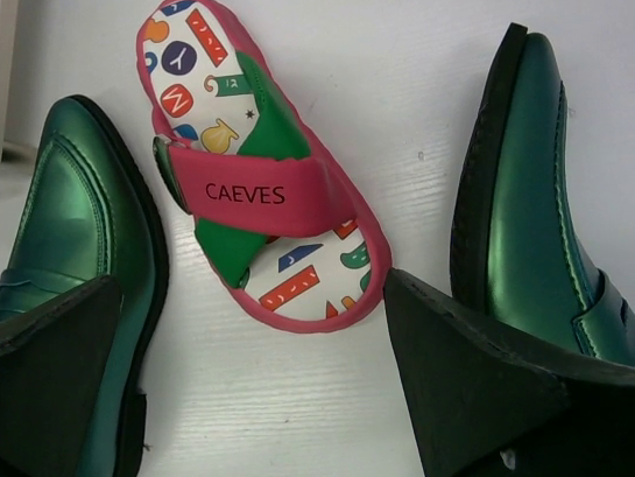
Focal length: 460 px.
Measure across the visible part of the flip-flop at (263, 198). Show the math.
True size: about 24.6 cm
Endpoints: (143, 26), (351, 323)
Apparent size = sqrt((351 - 143)^2 + (323 - 26)^2) = 363 px
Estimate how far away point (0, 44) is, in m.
0.33
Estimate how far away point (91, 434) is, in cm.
28.9
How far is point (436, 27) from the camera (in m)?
0.30
